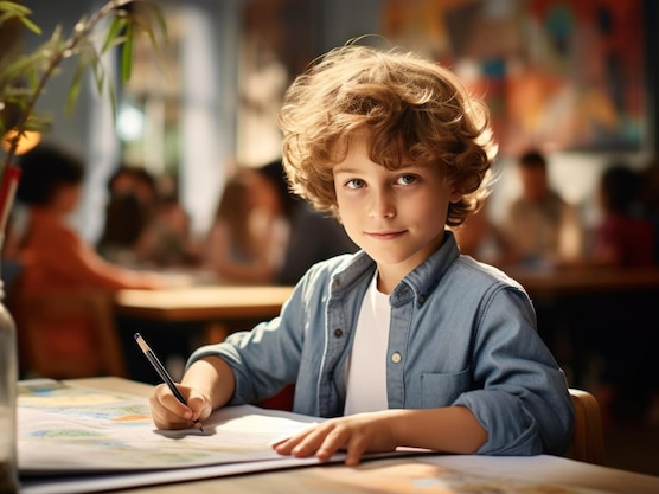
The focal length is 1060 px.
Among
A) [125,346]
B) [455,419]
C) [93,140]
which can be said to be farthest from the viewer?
[93,140]

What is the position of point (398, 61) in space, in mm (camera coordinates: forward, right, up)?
(1425, 93, 250)

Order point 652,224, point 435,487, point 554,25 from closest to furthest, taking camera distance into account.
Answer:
point 435,487 < point 652,224 < point 554,25

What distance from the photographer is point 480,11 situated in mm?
7851

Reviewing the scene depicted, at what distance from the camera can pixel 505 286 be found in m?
1.23

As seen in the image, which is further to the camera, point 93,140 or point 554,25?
point 93,140

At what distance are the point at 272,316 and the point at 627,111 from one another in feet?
13.2

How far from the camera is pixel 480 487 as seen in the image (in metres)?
0.88

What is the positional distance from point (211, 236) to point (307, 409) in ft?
14.0

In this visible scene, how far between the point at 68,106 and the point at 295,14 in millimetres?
8595

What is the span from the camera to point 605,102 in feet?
23.2

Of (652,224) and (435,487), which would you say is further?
(652,224)

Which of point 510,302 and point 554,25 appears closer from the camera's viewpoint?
point 510,302

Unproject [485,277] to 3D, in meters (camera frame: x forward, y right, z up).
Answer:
(1.26, 0.18, -0.04)

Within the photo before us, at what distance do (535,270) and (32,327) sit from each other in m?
2.66

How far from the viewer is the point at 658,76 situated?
271 inches

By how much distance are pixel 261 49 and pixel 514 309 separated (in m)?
9.10

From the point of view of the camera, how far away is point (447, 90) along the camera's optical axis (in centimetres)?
138

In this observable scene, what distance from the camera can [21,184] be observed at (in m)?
4.11

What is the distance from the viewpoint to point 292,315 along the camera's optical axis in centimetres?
151

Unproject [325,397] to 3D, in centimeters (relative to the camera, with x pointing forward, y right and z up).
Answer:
(138, -1, -20)

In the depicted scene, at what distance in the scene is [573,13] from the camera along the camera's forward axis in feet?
23.8

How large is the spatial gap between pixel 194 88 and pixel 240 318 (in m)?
6.81
